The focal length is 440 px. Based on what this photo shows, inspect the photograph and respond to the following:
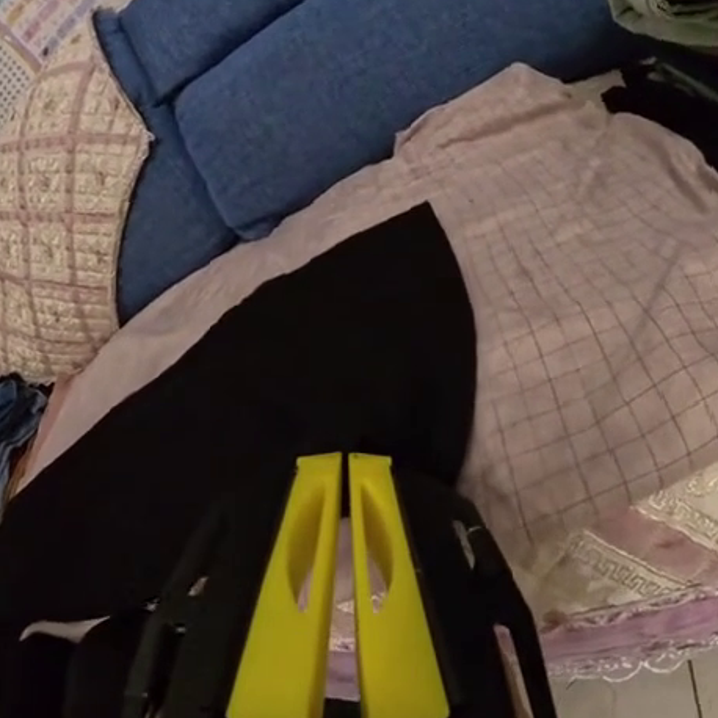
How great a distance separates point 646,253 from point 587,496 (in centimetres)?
27.8

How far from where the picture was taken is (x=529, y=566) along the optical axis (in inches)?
12.34

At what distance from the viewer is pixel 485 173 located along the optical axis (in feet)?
2.377

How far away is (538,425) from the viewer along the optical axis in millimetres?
347

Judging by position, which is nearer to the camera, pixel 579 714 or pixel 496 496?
pixel 496 496

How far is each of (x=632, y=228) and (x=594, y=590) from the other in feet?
1.291

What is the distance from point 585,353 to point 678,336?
0.083 m

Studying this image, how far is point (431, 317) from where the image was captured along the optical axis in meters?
0.506

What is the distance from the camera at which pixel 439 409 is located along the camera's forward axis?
40.9cm

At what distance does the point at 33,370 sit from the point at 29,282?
36.0 cm

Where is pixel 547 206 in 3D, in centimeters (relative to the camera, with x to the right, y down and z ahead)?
(24.8, -21.5, 55.9)

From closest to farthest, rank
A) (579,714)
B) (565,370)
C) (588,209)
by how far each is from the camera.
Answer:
(565,370) → (588,209) → (579,714)

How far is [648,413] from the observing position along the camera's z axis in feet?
0.959

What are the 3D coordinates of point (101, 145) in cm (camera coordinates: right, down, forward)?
(-69.9, -63.0, 107.1)

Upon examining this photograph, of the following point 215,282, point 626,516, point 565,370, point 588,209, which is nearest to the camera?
point 626,516

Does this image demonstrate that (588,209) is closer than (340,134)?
Yes

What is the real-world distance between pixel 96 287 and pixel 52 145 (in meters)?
0.463

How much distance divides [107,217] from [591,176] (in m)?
1.178

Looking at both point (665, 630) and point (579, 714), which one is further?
point (579, 714)

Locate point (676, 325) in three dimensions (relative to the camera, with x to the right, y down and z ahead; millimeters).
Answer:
(261, -42, 316)

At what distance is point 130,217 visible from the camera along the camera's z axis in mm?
1145

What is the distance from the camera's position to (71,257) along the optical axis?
47.27 inches

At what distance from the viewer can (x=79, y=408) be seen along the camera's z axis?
121.0 centimetres
